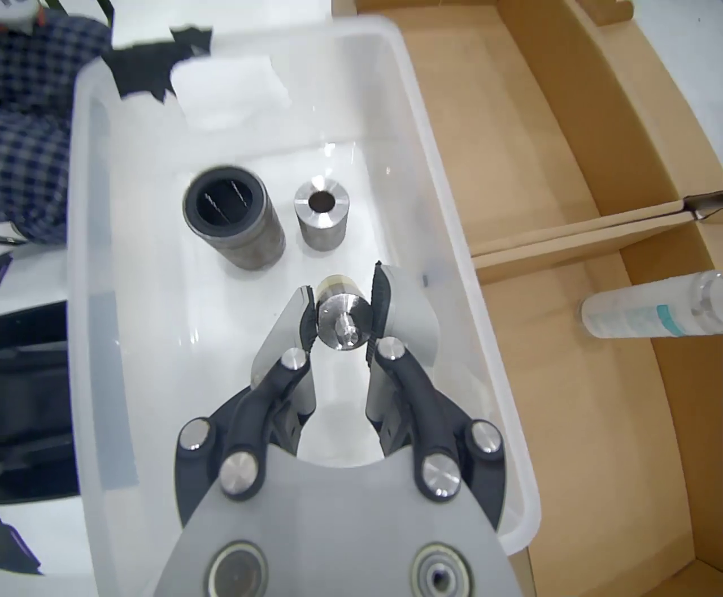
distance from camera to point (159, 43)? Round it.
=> 0.15m
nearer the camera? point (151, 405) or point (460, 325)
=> point (460, 325)
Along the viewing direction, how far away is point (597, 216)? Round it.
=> 0.25m
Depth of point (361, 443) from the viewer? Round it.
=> 0.20m
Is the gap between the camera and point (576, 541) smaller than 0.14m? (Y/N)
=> N
